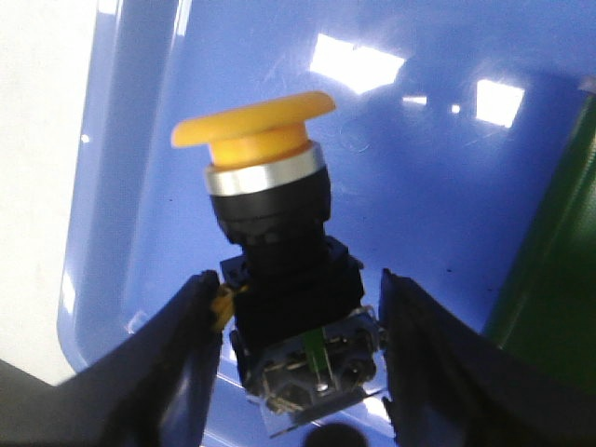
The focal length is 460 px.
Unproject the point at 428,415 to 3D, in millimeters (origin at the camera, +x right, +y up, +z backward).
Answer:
(26, -42, -91)

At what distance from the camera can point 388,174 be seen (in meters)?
0.223

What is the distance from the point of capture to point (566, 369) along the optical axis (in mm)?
161

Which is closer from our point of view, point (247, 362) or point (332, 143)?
point (247, 362)

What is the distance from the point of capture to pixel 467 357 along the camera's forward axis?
81mm

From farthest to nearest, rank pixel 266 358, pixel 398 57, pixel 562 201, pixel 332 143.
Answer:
pixel 332 143
pixel 398 57
pixel 562 201
pixel 266 358

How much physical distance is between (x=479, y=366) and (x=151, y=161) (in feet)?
0.716

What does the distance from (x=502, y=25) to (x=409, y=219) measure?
9.3 centimetres

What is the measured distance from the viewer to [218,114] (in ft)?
0.342

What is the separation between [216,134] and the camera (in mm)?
103

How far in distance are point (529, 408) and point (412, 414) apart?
0.040 meters

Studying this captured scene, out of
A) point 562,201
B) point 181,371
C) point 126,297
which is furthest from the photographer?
point 126,297

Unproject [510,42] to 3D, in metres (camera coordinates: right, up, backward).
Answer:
(0.089, 0.067, -0.192)

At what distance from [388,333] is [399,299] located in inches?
0.56

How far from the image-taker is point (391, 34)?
0.205 m

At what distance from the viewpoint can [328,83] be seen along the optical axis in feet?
0.718

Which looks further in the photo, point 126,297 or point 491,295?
point 126,297

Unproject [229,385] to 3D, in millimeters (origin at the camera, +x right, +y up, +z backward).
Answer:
(-42, -112, -282)

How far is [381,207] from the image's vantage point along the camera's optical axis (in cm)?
22.8

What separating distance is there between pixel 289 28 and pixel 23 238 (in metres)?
0.223

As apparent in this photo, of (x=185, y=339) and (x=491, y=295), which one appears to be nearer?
(x=185, y=339)

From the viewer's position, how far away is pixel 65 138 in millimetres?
271

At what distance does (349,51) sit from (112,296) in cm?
20.1
